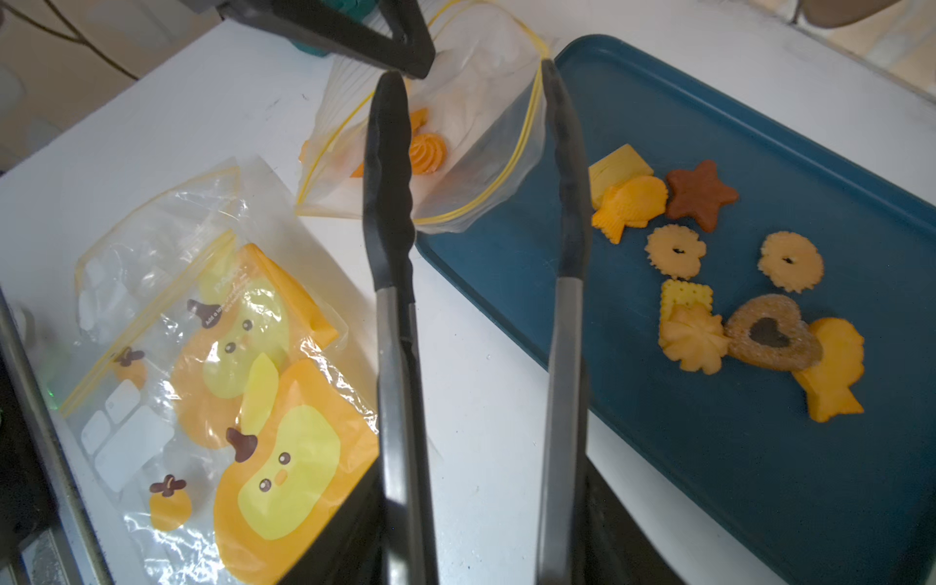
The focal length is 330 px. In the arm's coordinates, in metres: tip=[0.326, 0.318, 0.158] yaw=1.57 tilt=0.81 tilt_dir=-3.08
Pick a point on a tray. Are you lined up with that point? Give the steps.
Tray: pixel (824, 494)
Where the gripper would land if lowered vertically: (488, 440)
Error right in the image ≈ 0.208 m
Error up in the image ≈ -0.026 m
Image right, in the arm's axes = (cos(yaw), sin(yaw)) = (cos(1.57), sin(1.57)) = (0.001, 1.000)
Image up, in the arm's axes = (-sin(yaw), cos(yaw)) = (-1.000, 0.001)
Move = error right × image right + error up × image up = 0.208 × (0.001, 1.000) + (-0.026) × (-1.000, 0.001) = (0.026, 0.208) m
New position = tip + move = (0.326, 0.318) + (0.026, 0.208) = (0.352, 0.526) m
Distance to move = √(0.026² + 0.208²) = 0.210 m
Lined up (within 0.02 m)? 0.210 ≥ 0.02, so no
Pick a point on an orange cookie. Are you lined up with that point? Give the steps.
Orange cookie: pixel (791, 261)
Where the gripper would land if lowered vertically: (488, 440)
Error right in the image ≈ 0.225 m
Error up in the image ≈ 0.118 m
Image right, in the arm's axes = (cos(yaw), sin(yaw)) = (cos(1.57), sin(1.57)) = (0.001, 1.000)
Image up, in the arm's axes = (-sin(yaw), cos(yaw)) = (-1.000, 0.001)
Move = error right × image right + error up × image up = 0.225 × (0.001, 1.000) + 0.118 × (-1.000, 0.001) = (-0.118, 0.225) m
New position = tip + move = (0.326, 0.318) + (-0.118, 0.225) = (0.208, 0.543) m
Distance to move = √((-0.118)² + 0.225²) = 0.254 m
Lined up (within 0.02 m)? 0.254 ≥ 0.02, so no
